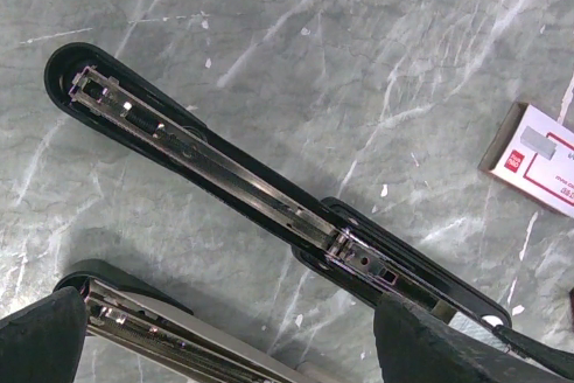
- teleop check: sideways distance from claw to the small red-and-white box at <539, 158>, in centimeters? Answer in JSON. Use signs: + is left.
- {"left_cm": -16.0}
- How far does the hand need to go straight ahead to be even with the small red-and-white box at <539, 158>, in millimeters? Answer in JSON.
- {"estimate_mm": 122}
